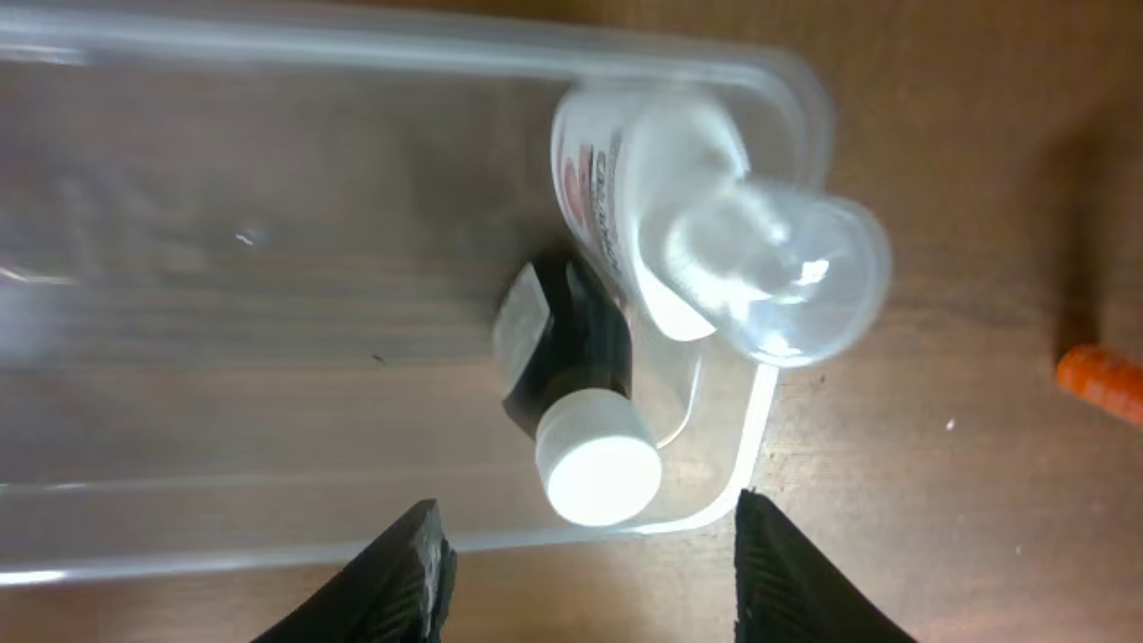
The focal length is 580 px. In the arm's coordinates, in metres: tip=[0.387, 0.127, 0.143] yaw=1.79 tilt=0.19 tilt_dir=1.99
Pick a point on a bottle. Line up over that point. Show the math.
Bottle: pixel (561, 336)
Going straight down, the gripper lands at: (499, 264)
Offset right in the picture ~ 0.014 m
Offset up in the picture ~ -0.003 m
Picture right, in the arm's axes = (cos(yaw), sin(yaw)) = (cos(1.79), sin(1.79)) = (-0.217, 0.976)
Picture up, in the arm's axes = (-sin(yaw), cos(yaw)) = (-0.976, -0.217)
Move = offset right * picture right + offset up * picture up = 0.014 * (-0.217, 0.976) + (-0.003) * (-0.976, -0.217) = (0.000, 0.014) m
Target = tip + move = (0.387, 0.127) + (0.000, 0.014) = (0.387, 0.141) m
Length of the move = sqrt(0.000**2 + 0.014**2) = 0.014 m
Lined up before the move (within 0.02 m)? 0.014 < 0.02, so yes
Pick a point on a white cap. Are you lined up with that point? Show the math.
White cap: pixel (597, 454)
Going straight down, the gripper lands at: (499, 264)
Offset right in the picture ~ 0.014 m
Offset up in the picture ~ -0.013 m
Picture right, in the arm's axes = (cos(yaw), sin(yaw)) = (cos(1.79), sin(1.79)) = (-0.217, 0.976)
Picture up, in the arm's axes = (-sin(yaw), cos(yaw)) = (-0.976, -0.217)
Move = offset right * picture right + offset up * picture up = 0.014 * (-0.217, 0.976) + (-0.013) * (-0.976, -0.217) = (0.010, 0.016) m
Target = tip + move = (0.387, 0.127) + (0.010, 0.016) = (0.397, 0.143) m
Length of the move = sqrt(0.010**2 + 0.016**2) = 0.019 m
Lined up (within 0.02 m)? 0.019 < 0.02, so yes
